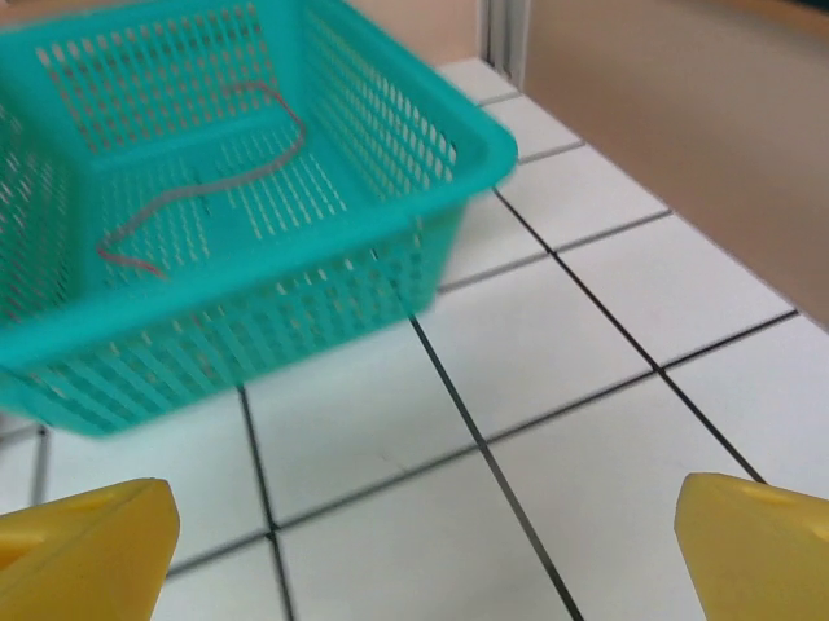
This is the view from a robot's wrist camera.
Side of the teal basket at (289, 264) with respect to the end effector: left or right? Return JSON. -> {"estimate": "left"}
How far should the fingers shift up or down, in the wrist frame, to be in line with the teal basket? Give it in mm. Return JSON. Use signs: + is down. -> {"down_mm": -8}
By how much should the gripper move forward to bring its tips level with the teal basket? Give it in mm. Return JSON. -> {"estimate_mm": 101}
